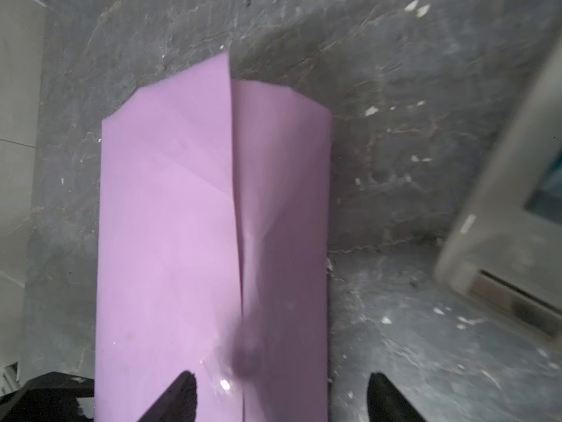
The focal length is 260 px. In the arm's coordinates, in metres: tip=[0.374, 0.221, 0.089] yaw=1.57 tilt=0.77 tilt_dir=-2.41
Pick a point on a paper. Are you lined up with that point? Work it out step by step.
Paper: pixel (211, 303)
Going straight down, the gripper lands at: (349, 332)
Gap right in the image: about -0.029 m
Gap up in the image: about 0.025 m
Image right, in the arm's axes = (cos(yaw), sin(yaw)) = (cos(1.57), sin(1.57)) = (0.001, 1.000)
Image up, in the arm's axes = (-sin(yaw), cos(yaw)) = (-1.000, 0.001)
Move = gap right * image right + gap up * image up = -0.029 * (0.001, 1.000) + 0.025 * (-1.000, 0.001) = (-0.025, -0.029) m
Goal = tip + move = (0.374, 0.221) + (-0.025, -0.029) = (0.349, 0.192) m
Distance to move = sqrt((-0.025)^2 + (-0.029)^2) = 0.038 m
Lined up (within 0.02 m)? 0.038 >= 0.02, so no
